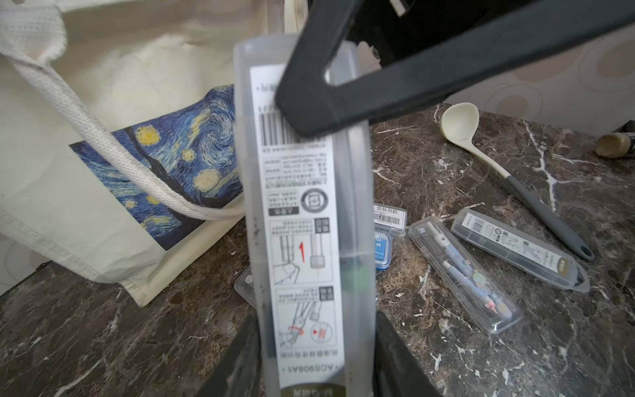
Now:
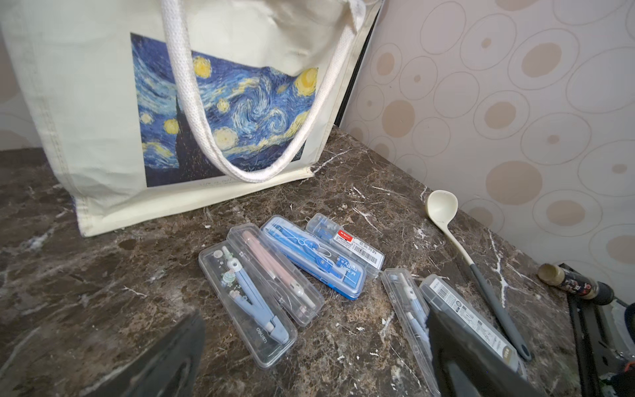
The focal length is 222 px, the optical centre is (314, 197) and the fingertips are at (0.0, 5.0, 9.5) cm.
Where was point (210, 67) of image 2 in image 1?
[156, 130]
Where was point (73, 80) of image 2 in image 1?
[54, 211]
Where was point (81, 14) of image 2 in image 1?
[19, 159]
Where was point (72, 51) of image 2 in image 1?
[36, 189]
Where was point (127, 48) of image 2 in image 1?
[76, 158]
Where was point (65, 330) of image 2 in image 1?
[161, 386]
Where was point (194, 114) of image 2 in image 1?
[152, 187]
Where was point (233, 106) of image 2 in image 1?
[198, 149]
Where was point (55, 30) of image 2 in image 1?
[12, 183]
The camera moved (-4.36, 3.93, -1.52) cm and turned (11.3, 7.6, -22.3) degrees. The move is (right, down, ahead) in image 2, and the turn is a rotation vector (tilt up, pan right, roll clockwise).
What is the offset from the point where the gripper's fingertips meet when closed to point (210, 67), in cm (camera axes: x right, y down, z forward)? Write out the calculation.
Match in image 1: (156, 130)
Lens distortion: small
Without the rotation = (156, 130) rotated by (-11.3, -7.6, 22.3) degrees = (152, 109)
Shift in x = 152 - 210 = -58 px
Pixels from centre = 152 - 314 = -162 px
Depth = (focal length * move right - pixels from centre * move ahead) / shift = (222 * (-4.36) - (-162) * (-1.52)) / (-58) = (-967.92 - 246.24) / (-58) = -1214.16 / (-58) = 20.9 cm
Right of the camera ≈ -9.8 cm
Down from the camera ≈ -11.5 cm
Offset = (right, down, depth) - fingertips = (-9.8, -11.5, 20.9) - (0.0, 5.0, 9.5) = (-9.8, -16.5, 11.4) cm
Would closing now pinch that exact spot? no
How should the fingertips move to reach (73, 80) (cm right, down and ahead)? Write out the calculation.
Match in image 1: (54, 211)
Lens distortion: small
Without the rotation = (54, 211) rotated by (-11.3, -7.6, 22.3) degrees = (-15, 136)
Shift in x = -15 - 73 = -88 px
Pixels from centre = -15 - 314 = -329 px
Depth = (focal length * move right - pixels from centre * move ahead) / shift = (222 * (-4.36) - (-329) * (-1.52)) / (-88) = (-967.92 - 500.08) / (-88) = -1468 / (-88) = 16.7 cm
Right of the camera ≈ -18.2 cm
Down from the camera ≈ -8.3 cm
Offset = (right, down, depth) - fingertips = (-18.2, -8.3, 16.7) - (0.0, 5.0, 9.5) = (-18.2, -13.3, 7.2) cm
Would closing now pinch that exact spot? no
